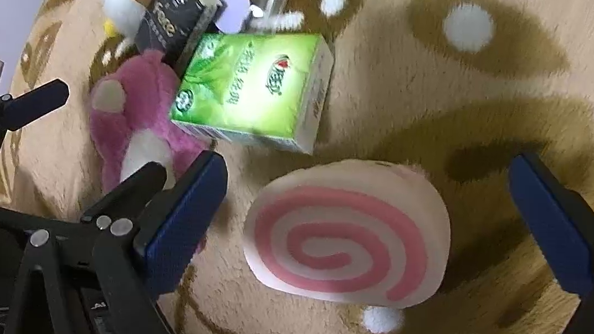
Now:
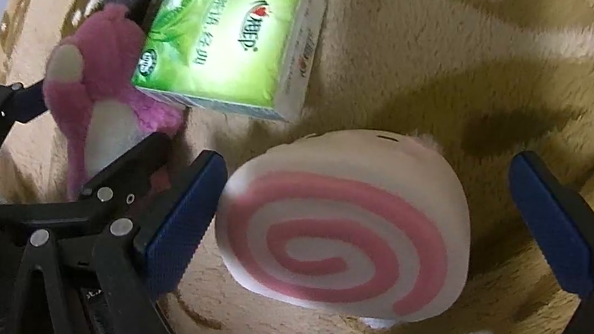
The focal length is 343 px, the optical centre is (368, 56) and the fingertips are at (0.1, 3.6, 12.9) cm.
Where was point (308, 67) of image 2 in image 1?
[320, 110]
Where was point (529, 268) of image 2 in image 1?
[509, 277]
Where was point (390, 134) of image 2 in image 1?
[386, 163]
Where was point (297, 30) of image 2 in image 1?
[312, 79]
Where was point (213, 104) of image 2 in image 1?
[241, 137]
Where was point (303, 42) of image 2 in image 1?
[316, 89]
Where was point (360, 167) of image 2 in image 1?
[361, 182]
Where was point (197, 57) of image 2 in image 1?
[230, 98]
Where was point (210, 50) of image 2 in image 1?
[242, 92]
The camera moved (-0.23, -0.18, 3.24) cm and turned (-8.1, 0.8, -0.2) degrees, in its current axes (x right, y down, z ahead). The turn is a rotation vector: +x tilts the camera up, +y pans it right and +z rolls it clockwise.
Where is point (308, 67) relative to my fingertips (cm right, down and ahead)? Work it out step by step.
Match in image 1: (320, 110)
Lens distortion: small
With the camera's turn undone = (320, 110) rotated by (8.1, -0.8, 0.2) degrees = (316, 61)
Disparity in x = 316 - 308 = 8 px, too small to triangulate
Depth ~ 13.3 cm
Right of the camera = (x - centre x) * depth / focal length = (308 - 368) * 13.3 / 343 = -2.3 cm
Down from the camera = (y - centre y) * depth / focal length = (67 - 56) * 13.3 / 343 = 0.4 cm
Offset = (right, down, depth) - fingertips = (-2.3, 0.4, 13.3) - (0.1, 3.6, 12.9) = (-2.4, -3.2, 0.4) cm
Between the fingers? no
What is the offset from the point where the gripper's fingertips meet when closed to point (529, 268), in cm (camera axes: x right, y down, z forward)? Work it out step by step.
Match in image 1: (509, 277)
Lens distortion: significant, but it mostly cancels in the depth
With the camera's turn undone = (509, 277) rotated by (8.1, -0.8, 0.2) degrees = (493, 213)
Disparity in y = 213 - 268 = -55 px
Pixels from centre = 213 - 56 = 157 px
Depth = (focal length * move down - pixels from centre * move ahead) / disparity = (343 * (-0.18) - 157 * 3.24) / (-55) = (-61.74 - 508.68) / (-55) = -570.42 / (-55) = 10.4 cm
Right of the camera ~ 6.3 cm
Down from the camera ~ 8.3 cm
Offset = (right, down, depth) - fingertips = (6.3, 8.3, 10.4) - (0.1, 3.6, 12.9) = (6.2, 4.7, -2.5) cm
Between the fingers? no
